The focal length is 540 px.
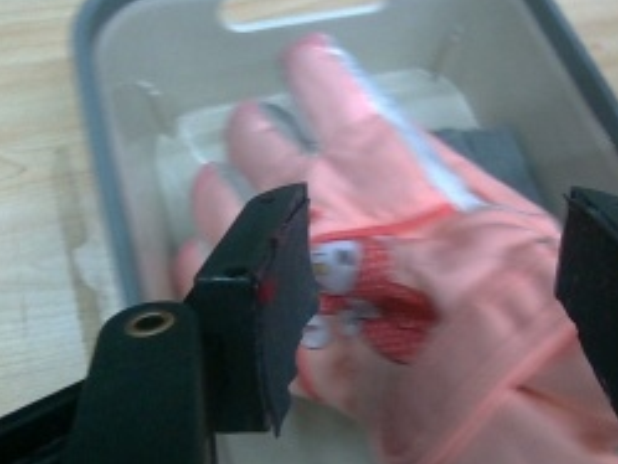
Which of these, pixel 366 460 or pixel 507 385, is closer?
pixel 507 385

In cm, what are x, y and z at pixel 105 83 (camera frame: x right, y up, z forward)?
(-7.5, 5.6, 20.9)

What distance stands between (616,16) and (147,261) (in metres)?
0.35

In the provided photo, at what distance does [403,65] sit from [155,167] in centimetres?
14.4

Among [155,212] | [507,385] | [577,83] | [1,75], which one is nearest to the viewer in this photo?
[507,385]

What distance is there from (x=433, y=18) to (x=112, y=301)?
0.21m

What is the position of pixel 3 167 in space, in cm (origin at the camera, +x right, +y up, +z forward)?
(-14.2, 3.1, 27.3)

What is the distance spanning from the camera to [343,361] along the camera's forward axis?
155 millimetres

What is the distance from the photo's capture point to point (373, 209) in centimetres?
15.4

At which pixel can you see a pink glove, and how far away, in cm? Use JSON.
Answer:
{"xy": [383, 162], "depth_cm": 15.6}

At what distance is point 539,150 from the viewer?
0.808ft

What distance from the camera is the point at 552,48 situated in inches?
8.74

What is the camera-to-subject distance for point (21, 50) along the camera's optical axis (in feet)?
0.99

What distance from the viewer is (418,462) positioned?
126 millimetres

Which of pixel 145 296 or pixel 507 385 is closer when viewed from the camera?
pixel 507 385

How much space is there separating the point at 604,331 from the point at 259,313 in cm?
5.1

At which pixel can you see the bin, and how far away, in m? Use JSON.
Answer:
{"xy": [95, 26], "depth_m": 0.206}

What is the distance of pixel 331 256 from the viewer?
14.8 cm

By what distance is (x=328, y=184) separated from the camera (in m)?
0.16
